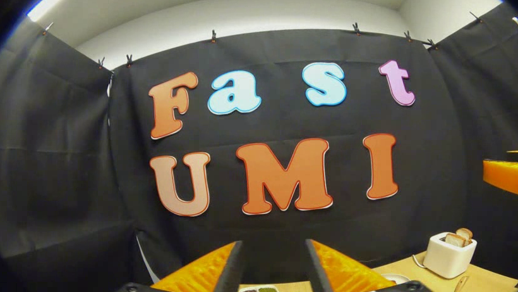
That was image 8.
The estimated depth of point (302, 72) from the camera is 0.778 metres.
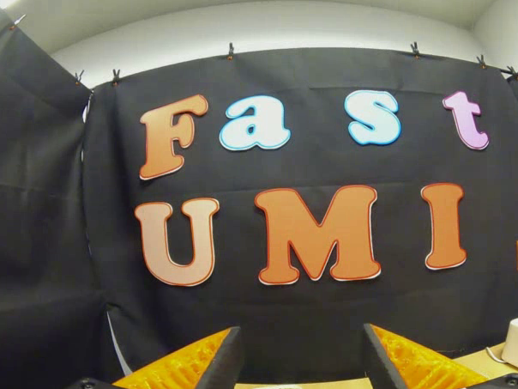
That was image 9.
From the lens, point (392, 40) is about 0.989 metres away.
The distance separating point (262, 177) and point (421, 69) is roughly 0.756 metres.
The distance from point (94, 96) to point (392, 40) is 1.371 metres.
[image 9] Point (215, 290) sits 0.781 metres from the camera.
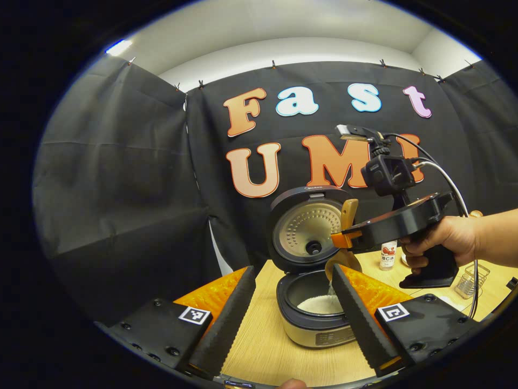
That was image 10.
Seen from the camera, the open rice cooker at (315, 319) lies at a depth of 0.223 metres.
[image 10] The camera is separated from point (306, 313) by 0.241 metres.
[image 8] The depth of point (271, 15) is 0.971 metres.
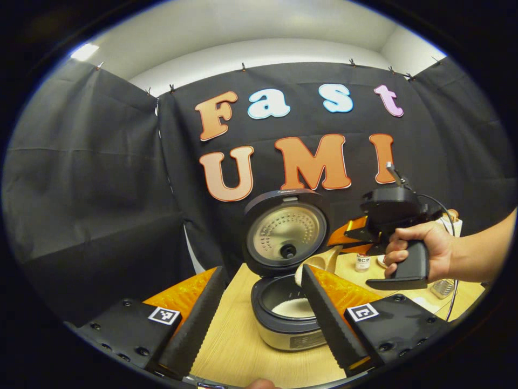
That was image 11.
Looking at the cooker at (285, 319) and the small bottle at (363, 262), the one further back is the small bottle.
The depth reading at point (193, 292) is 0.092 metres.
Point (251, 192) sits 0.878 metres from the camera.
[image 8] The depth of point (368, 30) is 0.908 metres.
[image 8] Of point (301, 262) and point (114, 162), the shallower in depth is point (301, 262).
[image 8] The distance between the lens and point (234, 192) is 0.767 metres.
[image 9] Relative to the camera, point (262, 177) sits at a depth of 0.808 metres.
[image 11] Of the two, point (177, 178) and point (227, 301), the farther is point (177, 178).
